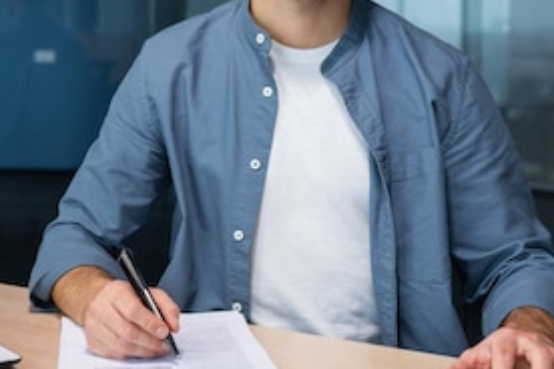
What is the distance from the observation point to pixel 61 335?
161 centimetres

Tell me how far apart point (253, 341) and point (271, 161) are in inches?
19.2

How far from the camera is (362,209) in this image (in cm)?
197

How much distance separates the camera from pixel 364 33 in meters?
2.06

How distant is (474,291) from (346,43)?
0.45m

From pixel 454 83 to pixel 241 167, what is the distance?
375 millimetres

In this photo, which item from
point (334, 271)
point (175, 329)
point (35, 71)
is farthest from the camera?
point (35, 71)

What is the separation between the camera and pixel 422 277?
195cm

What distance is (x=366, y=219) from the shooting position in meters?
1.97

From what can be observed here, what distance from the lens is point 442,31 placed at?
173 inches

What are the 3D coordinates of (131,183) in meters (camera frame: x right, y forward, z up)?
(-0.24, 2.01, 0.00)

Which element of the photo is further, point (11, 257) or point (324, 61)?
point (11, 257)

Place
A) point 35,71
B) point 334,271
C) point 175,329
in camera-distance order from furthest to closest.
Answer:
point 35,71
point 334,271
point 175,329

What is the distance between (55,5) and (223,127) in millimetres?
3209

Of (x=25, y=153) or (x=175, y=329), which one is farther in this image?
(x=25, y=153)

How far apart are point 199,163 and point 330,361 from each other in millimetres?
596

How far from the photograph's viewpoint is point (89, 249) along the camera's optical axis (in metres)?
1.82

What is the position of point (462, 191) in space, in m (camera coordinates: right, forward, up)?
(0.29, 1.98, -0.01)

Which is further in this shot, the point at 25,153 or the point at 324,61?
the point at 25,153

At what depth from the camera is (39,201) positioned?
16.7 ft

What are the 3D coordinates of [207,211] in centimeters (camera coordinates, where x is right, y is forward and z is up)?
(-11, 201, -4)

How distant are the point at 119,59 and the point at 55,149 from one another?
1.59 feet

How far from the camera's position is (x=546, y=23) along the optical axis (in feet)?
13.9
